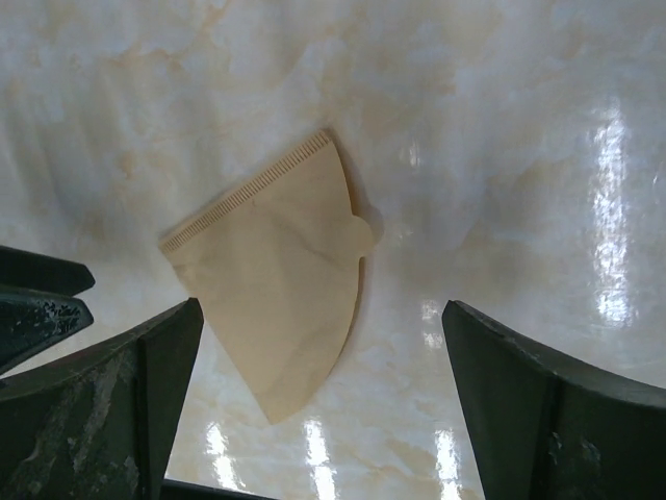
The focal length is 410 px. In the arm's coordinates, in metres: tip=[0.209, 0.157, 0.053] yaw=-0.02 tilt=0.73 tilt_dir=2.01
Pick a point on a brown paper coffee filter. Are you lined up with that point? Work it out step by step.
Brown paper coffee filter: at (269, 255)
Spot straight below the gripper: (356, 279)
Offset right in the picture ~ -0.044 m
Offset up in the picture ~ 0.007 m
Picture right, in the arm's axes = (cos(yaw), sin(yaw)) = (cos(-0.02), sin(-0.02)) = (1.000, -0.020)
Picture up, in the arm's axes = (-sin(yaw), cos(yaw)) = (0.020, 1.000)
Move = offset right * picture right + offset up * picture up = -0.044 * (1.000, -0.020) + 0.007 * (0.020, 1.000) = (-0.044, 0.008) m
New position = tip + move = (0.209, 0.157) + (-0.044, 0.008) = (0.165, 0.165) m
Distance to move = sqrt((-0.044)**2 + 0.008**2) = 0.045 m
Lined up (within 0.02 m)? 0.045 >= 0.02, so no
